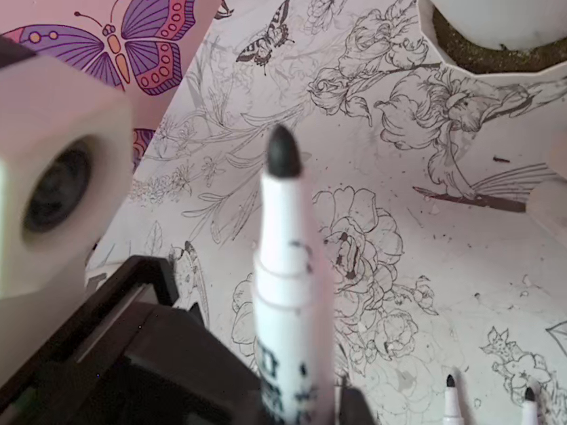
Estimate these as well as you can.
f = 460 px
In this picture, how far from the camera is the point at <239, 377>, in meters? 0.122
Estimate the distance from the camera to the point at <329, 374>. Give it in meters. 0.086
What's the length of the vector from the point at <431, 373> to the point at <502, 85>, in meters? 0.181
